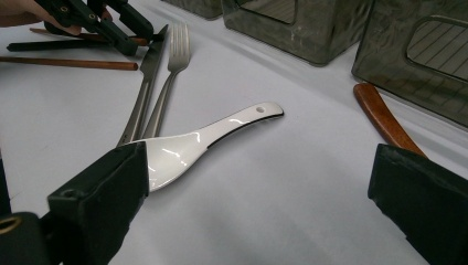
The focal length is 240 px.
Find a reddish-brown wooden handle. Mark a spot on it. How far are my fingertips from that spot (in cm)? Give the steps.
Where the fingertips would meet: pixel (252, 146), depth ≈ 11.2 cm
Reddish-brown wooden handle: pixel (386, 118), depth ≈ 16.8 cm
Ahead = object depth - fingertip depth = 16.8 - 11.2 = 5.6 cm
Right of the fingertips ≈ 9.9 cm
Down from the fingertips ≈ -1.6 cm
Total distance = √(ahead² + right² + down²) = √(5.6² + 9.9² + (-1.6)²) = 11.5 cm
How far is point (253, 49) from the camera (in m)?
0.259
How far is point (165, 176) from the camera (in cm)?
15.4
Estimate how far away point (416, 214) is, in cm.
6.9
